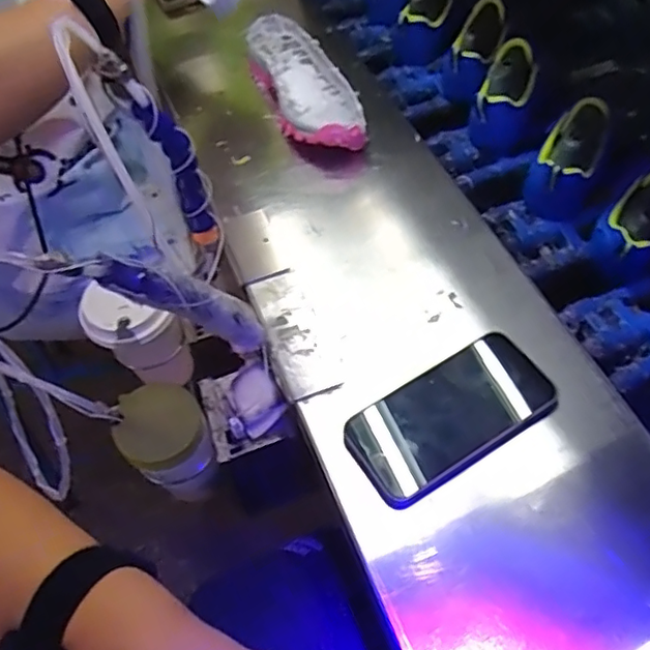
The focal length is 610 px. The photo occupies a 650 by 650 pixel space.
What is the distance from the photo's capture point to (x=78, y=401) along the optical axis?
0.506 metres

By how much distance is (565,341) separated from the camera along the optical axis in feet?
1.673

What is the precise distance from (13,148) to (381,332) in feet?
1.583

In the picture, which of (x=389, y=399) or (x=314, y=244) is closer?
(x=389, y=399)

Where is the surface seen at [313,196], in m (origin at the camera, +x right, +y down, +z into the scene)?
(-0.012, -0.134, 0.642)

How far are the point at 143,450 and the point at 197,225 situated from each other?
219 mm

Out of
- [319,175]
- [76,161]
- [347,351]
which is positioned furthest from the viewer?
[76,161]

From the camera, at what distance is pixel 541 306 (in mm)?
537

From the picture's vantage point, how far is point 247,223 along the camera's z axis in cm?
62.0

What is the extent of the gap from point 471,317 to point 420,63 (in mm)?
471

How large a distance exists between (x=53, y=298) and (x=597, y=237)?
63.0 cm

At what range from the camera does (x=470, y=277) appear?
564 mm

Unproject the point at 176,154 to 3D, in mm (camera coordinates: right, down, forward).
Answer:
(-127, -145, 531)

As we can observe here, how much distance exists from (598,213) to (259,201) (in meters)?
0.357

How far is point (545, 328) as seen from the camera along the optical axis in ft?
1.696

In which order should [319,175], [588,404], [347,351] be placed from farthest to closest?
1. [319,175]
2. [347,351]
3. [588,404]

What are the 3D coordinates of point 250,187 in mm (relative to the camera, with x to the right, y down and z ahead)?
(-78, -146, 657)

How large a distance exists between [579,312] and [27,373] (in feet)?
1.626

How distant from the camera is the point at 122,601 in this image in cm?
25.7

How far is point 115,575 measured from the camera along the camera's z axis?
268mm

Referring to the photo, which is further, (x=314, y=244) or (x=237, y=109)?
(x=237, y=109)

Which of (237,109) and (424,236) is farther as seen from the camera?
(237,109)

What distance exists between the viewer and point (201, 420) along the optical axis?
0.533 metres
